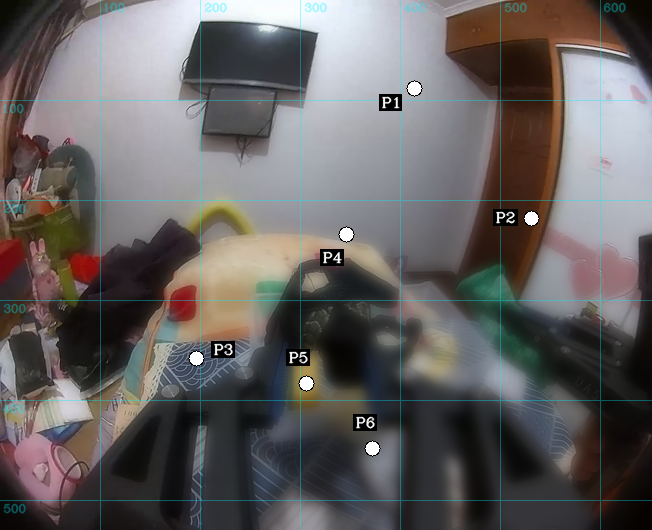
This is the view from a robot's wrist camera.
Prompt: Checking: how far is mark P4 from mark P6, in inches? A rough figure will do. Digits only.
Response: 64

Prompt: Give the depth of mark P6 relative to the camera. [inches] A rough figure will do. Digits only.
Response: 8

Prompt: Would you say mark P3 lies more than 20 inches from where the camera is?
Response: no

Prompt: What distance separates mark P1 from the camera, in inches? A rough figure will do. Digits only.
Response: 56

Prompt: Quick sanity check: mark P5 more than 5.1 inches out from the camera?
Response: yes

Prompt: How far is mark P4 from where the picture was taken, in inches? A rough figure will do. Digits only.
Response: 69

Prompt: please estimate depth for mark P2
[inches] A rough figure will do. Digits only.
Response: 57

